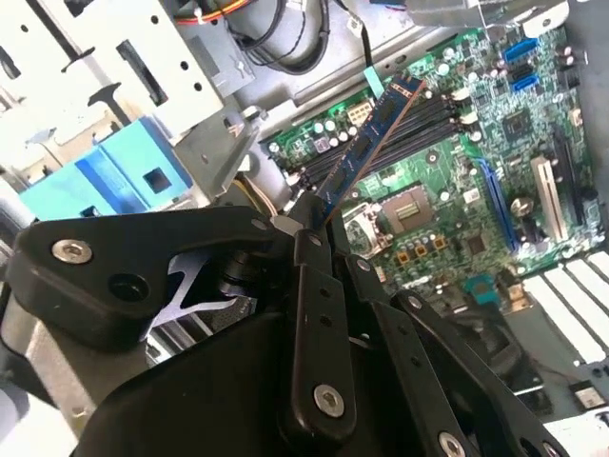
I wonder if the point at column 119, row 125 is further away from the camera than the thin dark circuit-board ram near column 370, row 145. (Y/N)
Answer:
Y.
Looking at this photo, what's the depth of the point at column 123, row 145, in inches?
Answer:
6.8 inches, roughly.
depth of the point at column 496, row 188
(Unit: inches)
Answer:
I'd say 13.0 inches.
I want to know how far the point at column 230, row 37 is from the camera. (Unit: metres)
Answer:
It's 0.248 metres away.
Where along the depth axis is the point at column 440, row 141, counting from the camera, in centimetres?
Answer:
32.2 centimetres.
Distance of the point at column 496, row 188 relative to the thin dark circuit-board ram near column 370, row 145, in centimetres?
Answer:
Straight line: 24.0 centimetres.
